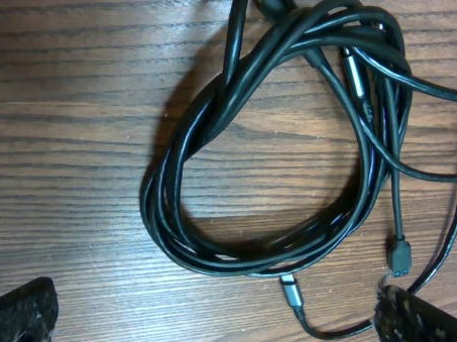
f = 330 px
What is the projected distance from the fingertips to the small plug at 400,260 along the approach direction? Reply in plain English.
Answer:
10.8cm along the approach axis.
The small plug at 400,260 is to the right of the end effector, true? Yes or no?
Answer:
yes
